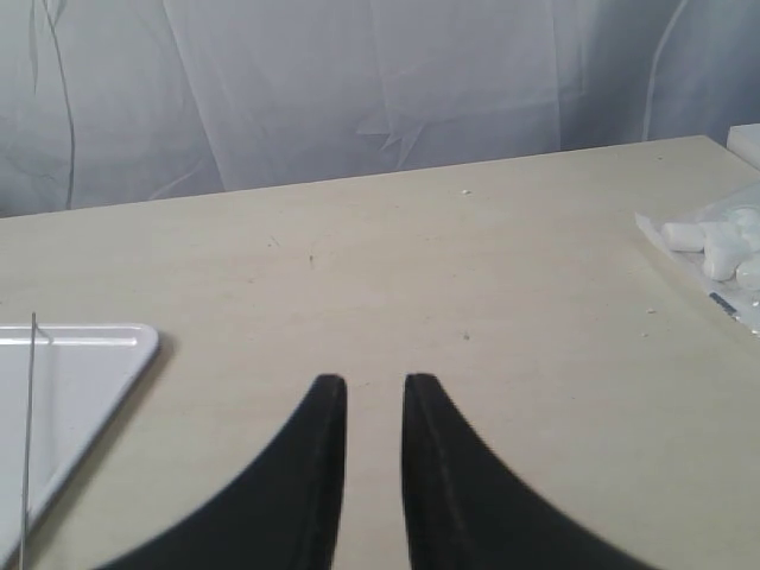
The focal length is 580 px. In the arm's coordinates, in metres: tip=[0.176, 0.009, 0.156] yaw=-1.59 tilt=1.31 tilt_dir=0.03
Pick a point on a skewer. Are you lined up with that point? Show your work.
Skewer: pixel (27, 442)
Spot straight below the gripper: below the image
Gap right in the image: about -0.253 m
Gap up in the image: about 0.163 m
Image right, in the arm's axes = (cos(yaw), sin(yaw)) = (cos(-1.59), sin(-1.59)) = (-0.019, -1.000)
Image up, in the arm's axes = (-sin(yaw), cos(yaw)) = (1.000, -0.019)
Move = gap right * image right + gap up * image up = -0.253 * (-0.019, -1.000) + 0.163 * (1.000, -0.019) = (0.168, 0.250) m
New position = tip + move = (0.176, 0.009) + (0.168, 0.250) = (0.344, 0.259) m
Length of the move = sqrt(0.168^2 + 0.250^2) = 0.301 m
Lined up (within 0.02 m)? 0.301 >= 0.02, so no
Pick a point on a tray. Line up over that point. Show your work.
Tray: pixel (83, 358)
Spot straight below the gripper: below the image
Gap right in the image: about -0.252 m
Gap up in the image: about 0.243 m
Image right, in the arm's axes = (cos(yaw), sin(yaw)) = (cos(-1.59), sin(-1.59)) = (-0.019, -1.000)
Image up, in the arm's axes = (-sin(yaw), cos(yaw)) = (1.000, -0.019)
Move = gap right * image right + gap up * image up = -0.252 * (-0.019, -1.000) + 0.243 * (1.000, -0.019) = (0.248, 0.247) m
New position = tip + move = (0.176, 0.009) + (0.248, 0.247) = (0.424, 0.256) m
Length of the move = sqrt(0.248^2 + 0.247^2) = 0.350 m
Already lined up (within 0.02 m)? 0.350 >= 0.02, so no
